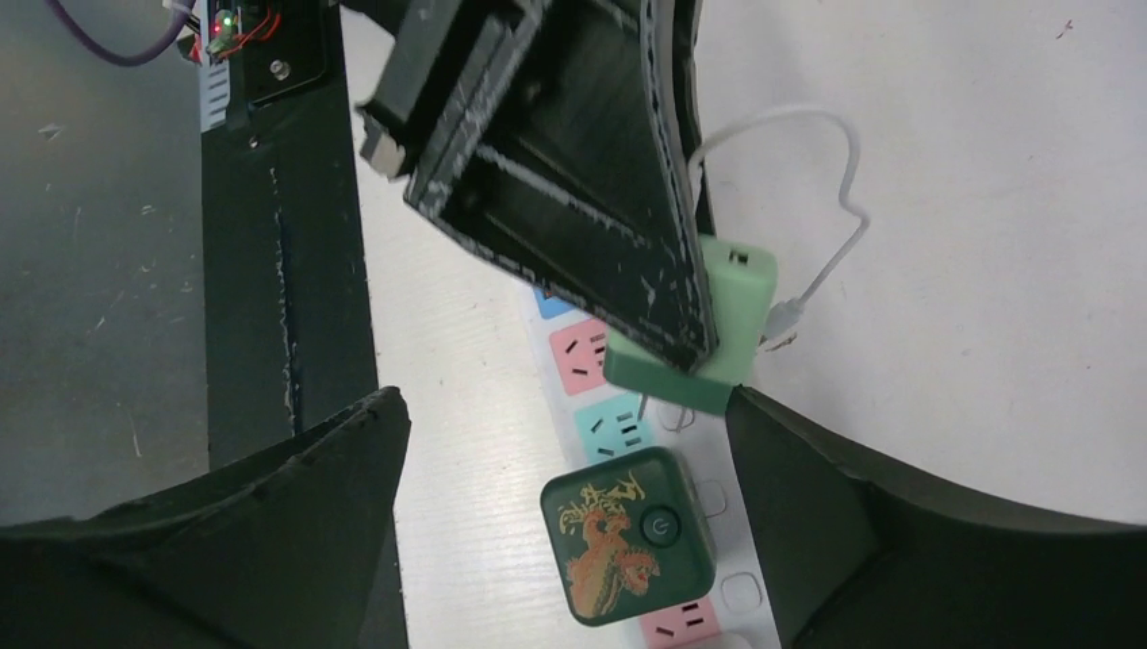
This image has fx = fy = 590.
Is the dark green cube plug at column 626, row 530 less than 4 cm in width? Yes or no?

No.

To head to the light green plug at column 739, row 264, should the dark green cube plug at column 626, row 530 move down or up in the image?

Up.

